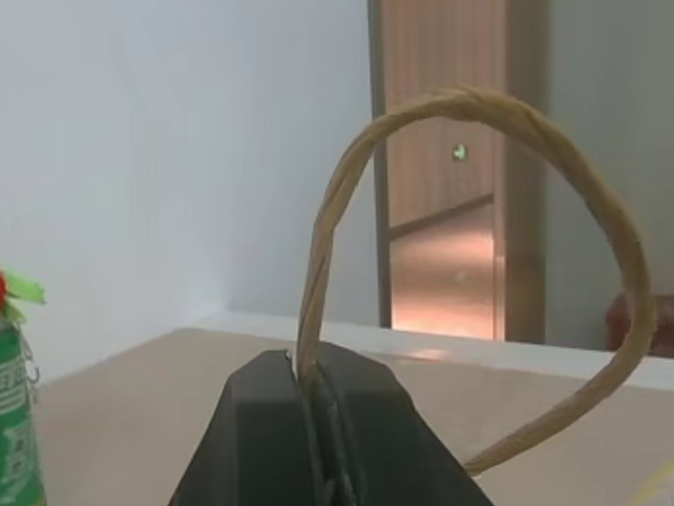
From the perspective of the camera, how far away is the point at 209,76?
932 millimetres

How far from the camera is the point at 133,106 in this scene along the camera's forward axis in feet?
2.726

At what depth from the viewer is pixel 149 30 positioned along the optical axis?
851 millimetres

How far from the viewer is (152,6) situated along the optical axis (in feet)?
2.811

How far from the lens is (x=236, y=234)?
983 mm

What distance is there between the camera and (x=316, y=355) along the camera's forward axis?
0.087m

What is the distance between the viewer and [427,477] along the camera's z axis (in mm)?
68
